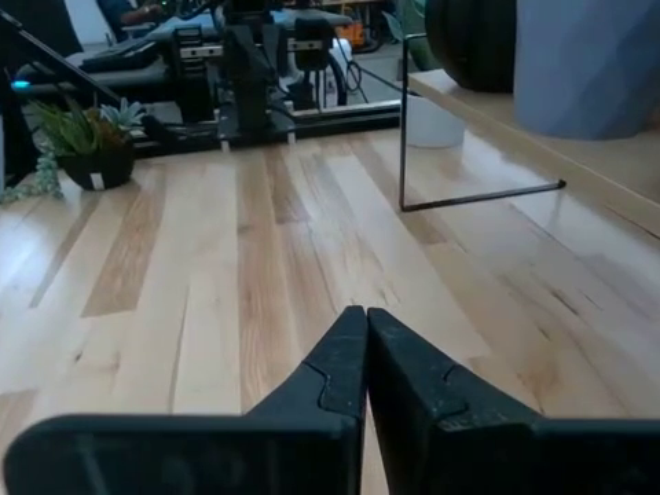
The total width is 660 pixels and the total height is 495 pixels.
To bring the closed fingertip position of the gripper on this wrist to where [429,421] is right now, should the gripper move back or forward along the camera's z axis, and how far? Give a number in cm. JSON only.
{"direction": "back", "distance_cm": 5.0}

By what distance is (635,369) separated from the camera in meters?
0.290

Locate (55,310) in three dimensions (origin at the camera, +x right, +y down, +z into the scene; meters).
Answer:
(-0.238, 0.054, 0.378)

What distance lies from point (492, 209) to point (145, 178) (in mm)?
471

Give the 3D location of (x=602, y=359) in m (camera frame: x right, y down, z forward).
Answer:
(0.183, 0.075, 0.298)

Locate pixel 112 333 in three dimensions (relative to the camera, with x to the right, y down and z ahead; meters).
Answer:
(-0.173, 0.068, 0.349)

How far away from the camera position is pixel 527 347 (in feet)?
1.021

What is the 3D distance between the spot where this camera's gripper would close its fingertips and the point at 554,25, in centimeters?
21.0

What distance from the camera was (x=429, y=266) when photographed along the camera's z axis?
1.327 ft

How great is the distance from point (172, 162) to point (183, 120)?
423 millimetres

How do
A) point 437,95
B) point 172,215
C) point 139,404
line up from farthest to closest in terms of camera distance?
point 172,215 > point 437,95 > point 139,404

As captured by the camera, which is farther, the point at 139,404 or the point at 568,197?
the point at 568,197

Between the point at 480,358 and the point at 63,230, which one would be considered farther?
the point at 63,230

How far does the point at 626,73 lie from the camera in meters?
0.227

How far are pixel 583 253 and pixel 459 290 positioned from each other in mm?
133

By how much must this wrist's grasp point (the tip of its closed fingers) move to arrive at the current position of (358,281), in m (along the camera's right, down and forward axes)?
(0.016, 0.010, 0.281)

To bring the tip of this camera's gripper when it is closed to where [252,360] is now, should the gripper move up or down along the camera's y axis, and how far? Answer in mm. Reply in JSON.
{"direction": "down", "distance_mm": 61}

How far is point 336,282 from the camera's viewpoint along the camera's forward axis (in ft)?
1.280

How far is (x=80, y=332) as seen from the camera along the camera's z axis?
351mm

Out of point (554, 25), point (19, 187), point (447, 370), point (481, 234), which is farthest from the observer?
point (19, 187)

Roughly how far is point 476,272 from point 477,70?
0.544 feet

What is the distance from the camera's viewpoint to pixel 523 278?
0.381 meters

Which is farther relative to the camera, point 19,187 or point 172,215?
point 19,187

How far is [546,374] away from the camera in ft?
0.948

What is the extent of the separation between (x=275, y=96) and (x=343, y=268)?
0.410 m

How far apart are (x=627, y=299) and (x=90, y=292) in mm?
454

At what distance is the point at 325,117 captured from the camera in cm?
78.3
